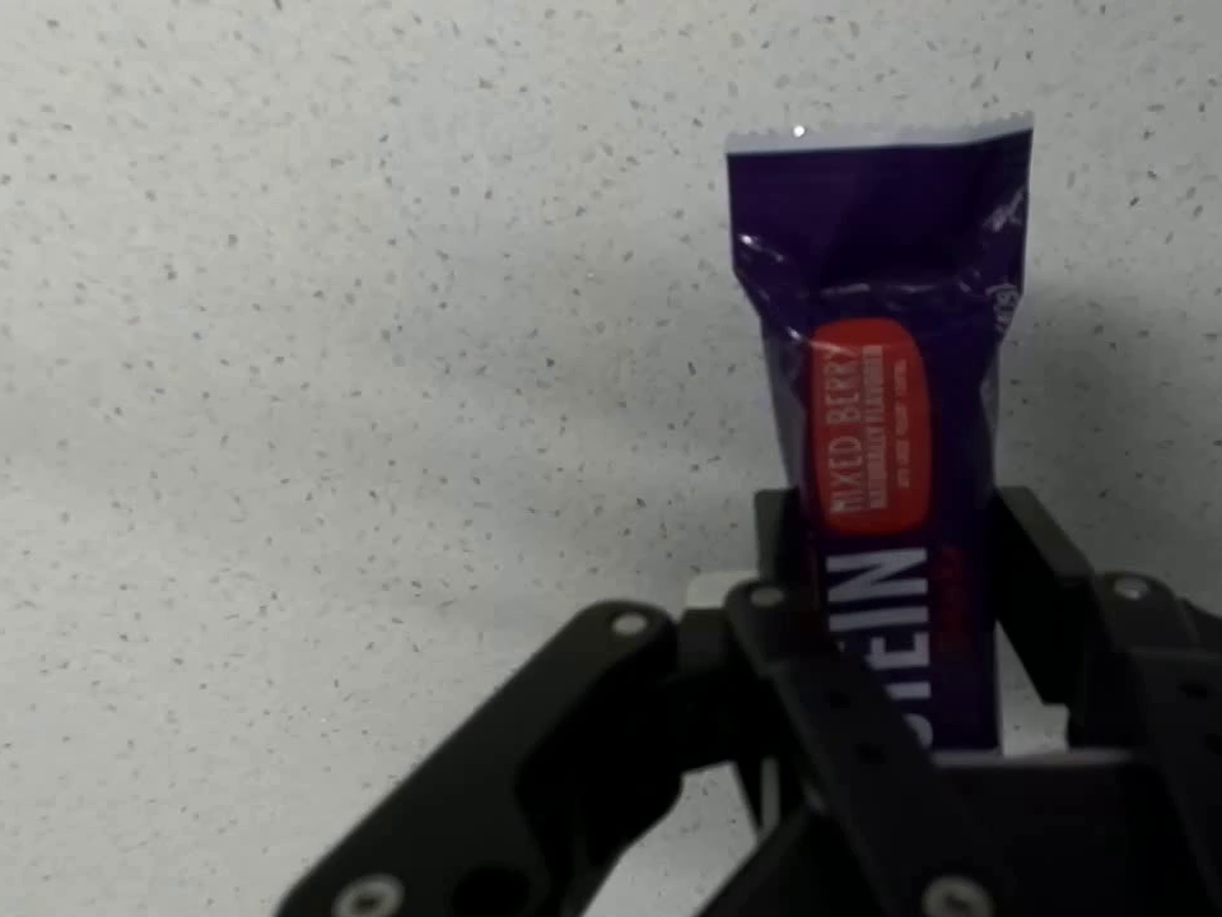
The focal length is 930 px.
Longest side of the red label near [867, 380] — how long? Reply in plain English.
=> Measured end to end, the red label near [867, 380] is approximately 3.5 cm.
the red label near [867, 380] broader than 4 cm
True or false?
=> false
